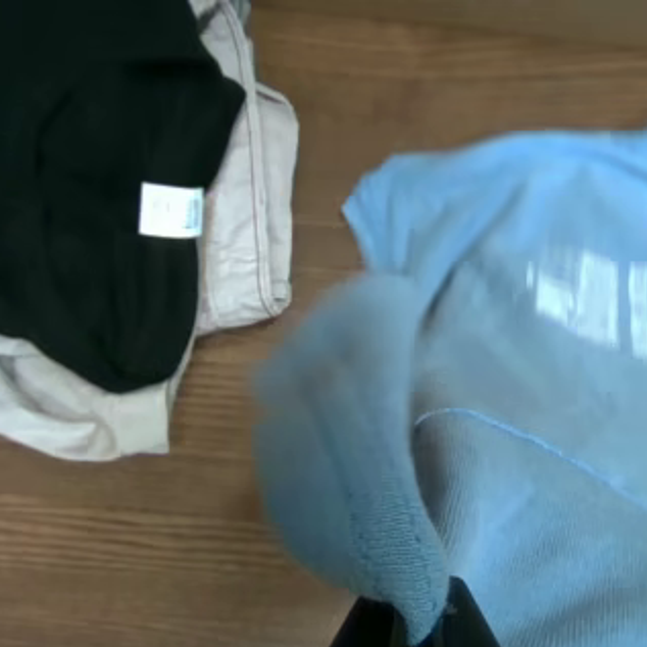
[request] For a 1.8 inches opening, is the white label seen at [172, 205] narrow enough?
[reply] yes
